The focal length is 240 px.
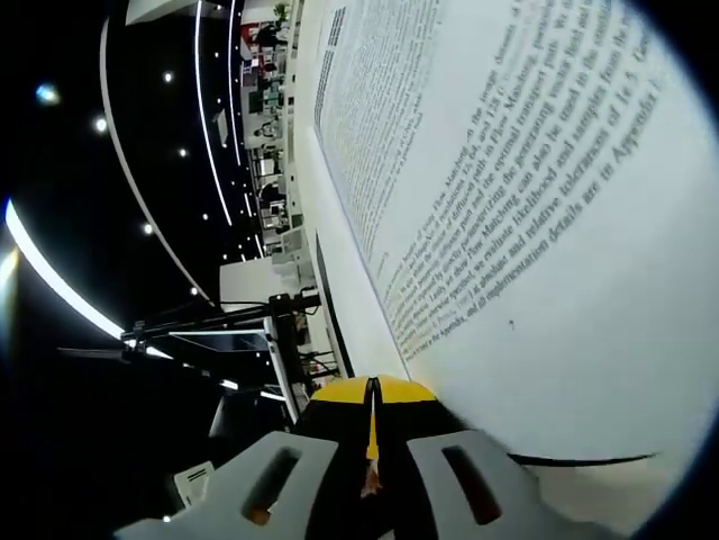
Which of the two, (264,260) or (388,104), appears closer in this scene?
(388,104)

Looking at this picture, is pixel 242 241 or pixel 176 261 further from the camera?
pixel 242 241

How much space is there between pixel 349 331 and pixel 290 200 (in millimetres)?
2795

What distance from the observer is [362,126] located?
0.09 meters

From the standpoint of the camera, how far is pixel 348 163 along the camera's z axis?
0.406 ft

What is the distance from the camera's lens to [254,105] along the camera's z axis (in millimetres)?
3894

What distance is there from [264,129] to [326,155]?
5.96 metres

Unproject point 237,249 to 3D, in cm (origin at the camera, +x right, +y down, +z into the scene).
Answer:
(-325.3, -64.9, 522.0)

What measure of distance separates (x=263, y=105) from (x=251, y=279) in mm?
3948

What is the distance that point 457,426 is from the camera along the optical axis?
0.07 meters

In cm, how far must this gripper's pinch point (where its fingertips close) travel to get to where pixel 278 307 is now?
48.9

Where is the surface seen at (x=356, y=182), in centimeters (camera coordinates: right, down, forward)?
(-0.6, -4.9, 11.8)

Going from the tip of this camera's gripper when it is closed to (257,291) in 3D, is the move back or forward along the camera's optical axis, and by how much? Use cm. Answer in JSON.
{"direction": "forward", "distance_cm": 404.0}

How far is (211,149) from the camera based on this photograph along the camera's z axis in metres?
3.82

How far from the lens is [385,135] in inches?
2.95

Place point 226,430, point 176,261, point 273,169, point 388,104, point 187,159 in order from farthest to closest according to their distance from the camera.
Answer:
1. point 273,169
2. point 187,159
3. point 176,261
4. point 226,430
5. point 388,104

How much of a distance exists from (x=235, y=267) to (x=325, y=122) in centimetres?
505.9

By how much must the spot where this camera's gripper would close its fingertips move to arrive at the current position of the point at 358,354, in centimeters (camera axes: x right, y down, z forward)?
(-1.4, 1.7, 9.9)

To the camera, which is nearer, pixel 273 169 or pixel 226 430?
pixel 226 430

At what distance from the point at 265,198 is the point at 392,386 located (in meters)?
5.03

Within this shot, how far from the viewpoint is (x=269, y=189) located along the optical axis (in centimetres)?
434.8

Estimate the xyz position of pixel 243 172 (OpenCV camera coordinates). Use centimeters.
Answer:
(-315.3, -257.6, 495.4)

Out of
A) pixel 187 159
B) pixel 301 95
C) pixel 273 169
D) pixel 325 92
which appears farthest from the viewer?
pixel 273 169

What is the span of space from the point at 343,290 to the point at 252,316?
0.39 meters

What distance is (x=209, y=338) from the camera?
450 millimetres

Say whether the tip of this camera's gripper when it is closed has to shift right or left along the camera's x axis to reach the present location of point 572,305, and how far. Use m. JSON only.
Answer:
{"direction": "right", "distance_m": 0.029}

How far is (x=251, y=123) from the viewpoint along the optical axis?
4.32 metres
